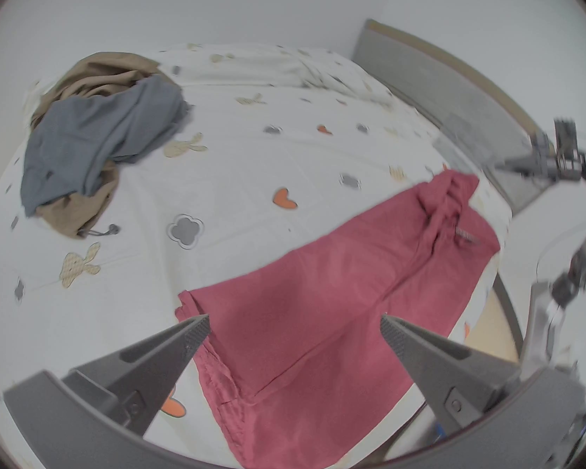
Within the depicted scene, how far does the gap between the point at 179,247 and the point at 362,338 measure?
24.1cm

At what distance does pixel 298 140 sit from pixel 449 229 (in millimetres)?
354

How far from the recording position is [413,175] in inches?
15.77

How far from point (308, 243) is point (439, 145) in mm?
731

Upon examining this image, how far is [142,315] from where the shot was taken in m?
0.152

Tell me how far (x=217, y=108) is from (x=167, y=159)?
211 mm

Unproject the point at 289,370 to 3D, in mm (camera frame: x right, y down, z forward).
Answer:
(-4, 132, 153)

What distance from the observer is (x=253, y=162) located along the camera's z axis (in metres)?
0.294

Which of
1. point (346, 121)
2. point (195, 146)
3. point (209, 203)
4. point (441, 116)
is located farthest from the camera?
point (441, 116)

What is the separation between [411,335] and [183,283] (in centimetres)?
20.8

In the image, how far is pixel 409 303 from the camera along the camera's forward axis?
0.708 ft

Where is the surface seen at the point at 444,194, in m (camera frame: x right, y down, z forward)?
(0.315, -0.080, 0.305)

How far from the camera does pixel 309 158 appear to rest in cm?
33.1

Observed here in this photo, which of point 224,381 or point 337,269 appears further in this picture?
point 337,269

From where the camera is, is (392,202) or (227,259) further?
(392,202)

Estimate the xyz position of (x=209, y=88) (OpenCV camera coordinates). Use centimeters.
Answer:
(-25.3, -44.2, 42.6)

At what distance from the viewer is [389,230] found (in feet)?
0.898

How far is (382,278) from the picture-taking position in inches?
9.19

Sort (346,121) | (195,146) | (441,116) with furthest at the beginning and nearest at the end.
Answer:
1. (441,116)
2. (346,121)
3. (195,146)

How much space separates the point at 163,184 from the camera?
0.234m

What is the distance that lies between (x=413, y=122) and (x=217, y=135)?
0.857 meters

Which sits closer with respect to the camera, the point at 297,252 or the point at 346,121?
the point at 297,252

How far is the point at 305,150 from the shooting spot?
1.117 feet
